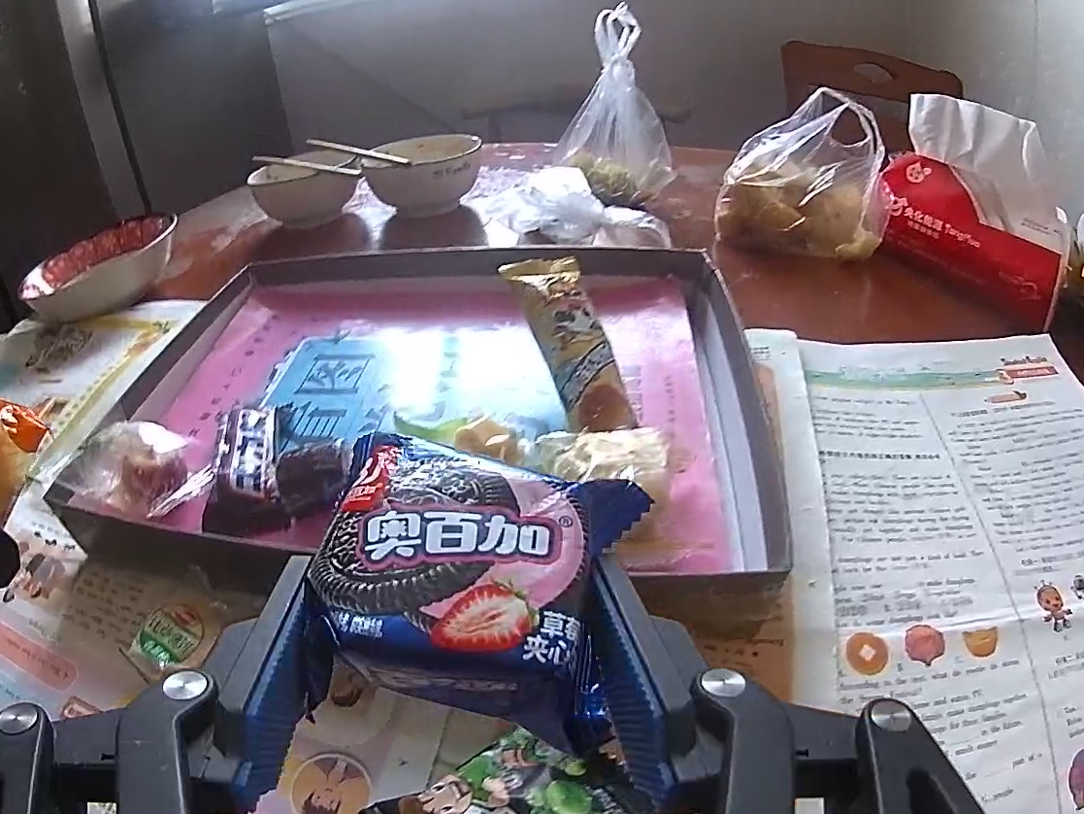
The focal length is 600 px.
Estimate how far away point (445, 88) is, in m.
1.235
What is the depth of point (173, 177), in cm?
96.3
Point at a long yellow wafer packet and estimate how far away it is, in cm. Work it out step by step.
Location: (570, 338)
Endpoints: (543, 357), (604, 333)
Apparent size = sqrt((604 - 543)^2 + (357 - 333)^2) = 66 px
Real size ≈ 3.0 cm
Distance from the camera = focal length * real size / apparent size = 600 * 3.0 / 66 = 27.3 cm
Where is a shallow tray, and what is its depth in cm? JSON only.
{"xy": [743, 356], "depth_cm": 24.4}
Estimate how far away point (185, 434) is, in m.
0.298
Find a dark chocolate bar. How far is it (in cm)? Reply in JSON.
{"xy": [260, 472], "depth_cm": 24.3}
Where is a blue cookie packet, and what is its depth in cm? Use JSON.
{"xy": [463, 561], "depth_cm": 10.1}
